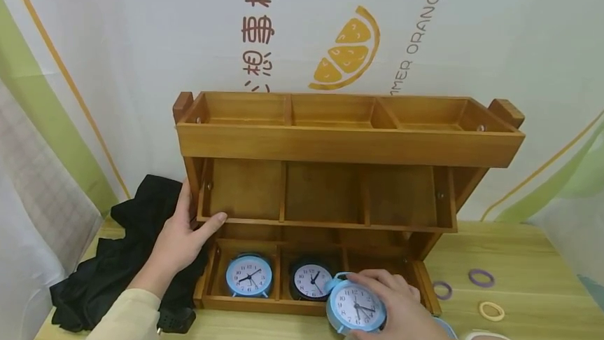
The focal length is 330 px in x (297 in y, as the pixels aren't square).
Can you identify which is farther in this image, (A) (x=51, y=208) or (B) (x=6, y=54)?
(A) (x=51, y=208)

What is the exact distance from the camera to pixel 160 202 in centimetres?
61.3

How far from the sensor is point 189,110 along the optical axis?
1.320 ft

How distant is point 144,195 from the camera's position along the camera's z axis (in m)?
0.627

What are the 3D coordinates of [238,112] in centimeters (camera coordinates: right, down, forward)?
(-9.7, -9.7, 48.6)

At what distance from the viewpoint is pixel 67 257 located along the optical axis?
58.5 cm

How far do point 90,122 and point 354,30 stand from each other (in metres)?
0.436

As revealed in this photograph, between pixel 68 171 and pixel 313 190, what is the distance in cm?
45.5

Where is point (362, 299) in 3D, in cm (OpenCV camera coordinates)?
(9.4, 22.9, 54.3)

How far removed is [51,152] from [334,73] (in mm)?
492

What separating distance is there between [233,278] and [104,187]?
342 millimetres

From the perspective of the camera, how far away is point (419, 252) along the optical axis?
0.653 meters

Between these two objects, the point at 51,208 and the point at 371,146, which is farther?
the point at 51,208

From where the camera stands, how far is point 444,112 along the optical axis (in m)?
0.505

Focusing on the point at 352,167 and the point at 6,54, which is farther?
the point at 352,167

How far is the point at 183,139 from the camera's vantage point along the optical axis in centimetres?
38.4

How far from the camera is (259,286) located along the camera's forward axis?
23.62 inches

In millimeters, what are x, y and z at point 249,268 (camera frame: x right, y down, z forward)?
(-103, 210, 628)

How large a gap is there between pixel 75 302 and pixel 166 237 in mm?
240

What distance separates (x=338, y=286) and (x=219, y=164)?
30.2cm

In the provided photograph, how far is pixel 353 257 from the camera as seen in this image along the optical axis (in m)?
0.660
